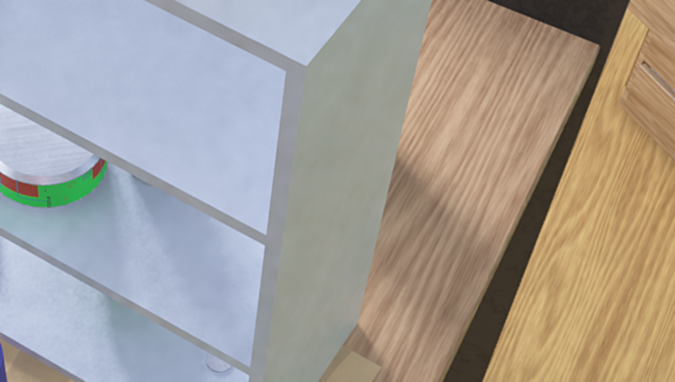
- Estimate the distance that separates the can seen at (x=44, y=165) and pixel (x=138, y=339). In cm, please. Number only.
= 19.7
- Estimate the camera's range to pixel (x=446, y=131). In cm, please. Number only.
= 127.0
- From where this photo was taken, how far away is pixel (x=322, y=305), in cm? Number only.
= 97.5
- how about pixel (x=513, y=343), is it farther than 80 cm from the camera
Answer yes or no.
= Yes
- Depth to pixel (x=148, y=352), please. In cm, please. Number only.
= 108.3
